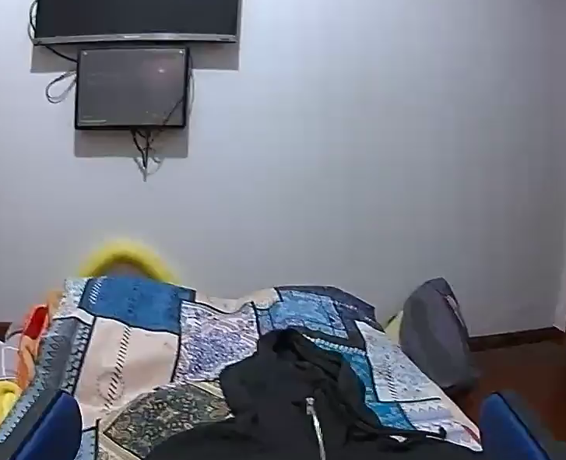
Question: What is the true 3D distance from pixel (532, 349) to pixel (8, 295)?
A. 234 cm
B. 1000 cm
C. 113 cm
D. 483 cm
Answer: A

Question: which one closer to camera, pixel (444, 157) or pixel (8, 295)?
A. pixel (444, 157)
B. pixel (8, 295)
Answer: B

Question: What is the depth value of pixel (563, 82)?
A. 192 cm
B. 338 cm
C. 1053 cm
D. 597 cm
Answer: A

Question: Any idea how far pixel (466, 447) is from pixel (563, 82)?
A. 429 cm
B. 199 cm
Answer: B

Question: Depth-wise, pixel (532, 349) or pixel (466, 447): which comes first?
A. pixel (532, 349)
B. pixel (466, 447)
Answer: B

Question: How far is pixel (338, 79) from me, looking through this camera?
A. 350 cm
B. 171 cm
Answer: B

Question: Under 400 cm from the camera, pixel (301, 96)?
A. No
B. Yes
Answer: B

Question: Measure pixel (444, 157) to pixel (338, 79), straight line.
A. 96 cm
B. 171 cm
C. 55 cm
D. 302 cm
Answer: C

